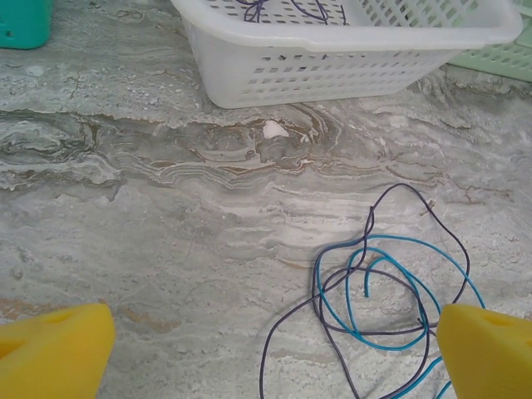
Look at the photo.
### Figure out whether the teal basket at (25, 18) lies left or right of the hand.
Left

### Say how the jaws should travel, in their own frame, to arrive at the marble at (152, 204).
8.0 centimeters to the left, then 2.3 centimeters down, then 12.3 centimeters forward

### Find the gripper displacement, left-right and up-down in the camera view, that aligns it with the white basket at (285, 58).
0.6 centimeters to the right, then 6.4 centimeters up

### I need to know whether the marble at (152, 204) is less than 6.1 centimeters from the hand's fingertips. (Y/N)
N

